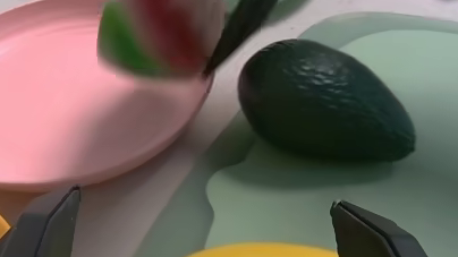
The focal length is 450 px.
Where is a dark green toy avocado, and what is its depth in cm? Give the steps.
Location: (312, 99)
Edges: (239, 87), (407, 115)
Size in the image = sqrt((407 - 239)^2 + (115 - 87)^2) = 170 px
True size ≈ 8.3 cm
Depth = focal length * true size / size in the image = 450 * 8.3 / 170 = 22.0 cm
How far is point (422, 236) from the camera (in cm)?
20.6
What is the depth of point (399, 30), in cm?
30.9
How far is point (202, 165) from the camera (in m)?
0.25
